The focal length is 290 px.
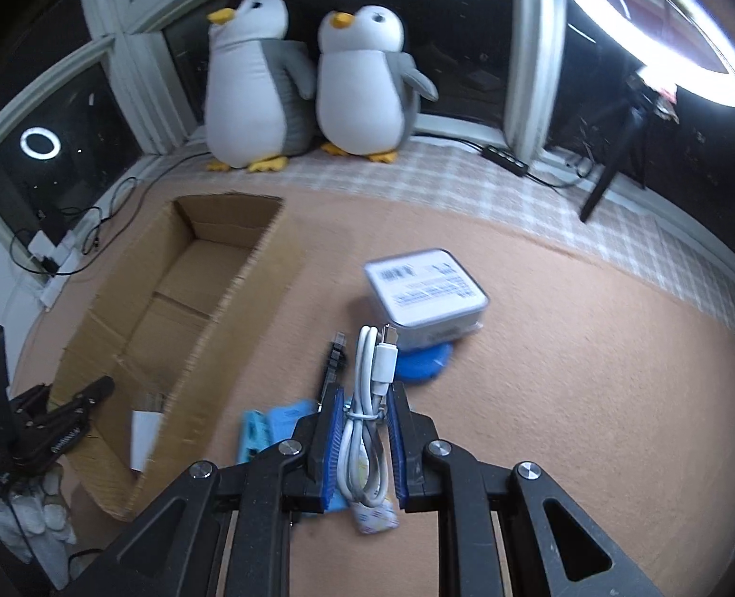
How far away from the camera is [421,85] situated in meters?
0.254

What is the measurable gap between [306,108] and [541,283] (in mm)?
354

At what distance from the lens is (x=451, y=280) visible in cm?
19.3

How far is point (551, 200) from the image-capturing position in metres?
0.285

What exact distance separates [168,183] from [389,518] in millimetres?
574

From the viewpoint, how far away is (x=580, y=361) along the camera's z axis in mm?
180

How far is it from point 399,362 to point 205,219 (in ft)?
0.789

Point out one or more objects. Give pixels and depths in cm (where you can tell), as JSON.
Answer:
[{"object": "coiled white cable", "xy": [365, 414]}, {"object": "blue disc", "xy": [425, 361], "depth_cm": 18.2}, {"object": "grey case", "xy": [425, 290], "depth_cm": 18.6}, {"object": "black pen", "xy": [334, 365], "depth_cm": 19.0}]

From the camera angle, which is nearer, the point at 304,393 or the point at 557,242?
the point at 304,393

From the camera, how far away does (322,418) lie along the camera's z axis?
9.2 cm

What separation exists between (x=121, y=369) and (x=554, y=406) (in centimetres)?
37.7

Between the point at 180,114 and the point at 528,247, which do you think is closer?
the point at 528,247

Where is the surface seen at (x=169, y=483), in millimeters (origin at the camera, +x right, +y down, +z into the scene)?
(-123, 112, 123)

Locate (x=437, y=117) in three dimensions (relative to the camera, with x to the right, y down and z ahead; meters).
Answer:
(0.103, -0.272, 0.369)

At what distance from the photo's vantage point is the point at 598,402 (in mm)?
160

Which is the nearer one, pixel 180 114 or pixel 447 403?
pixel 447 403

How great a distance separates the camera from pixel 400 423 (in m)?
0.091

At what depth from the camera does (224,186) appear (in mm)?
360
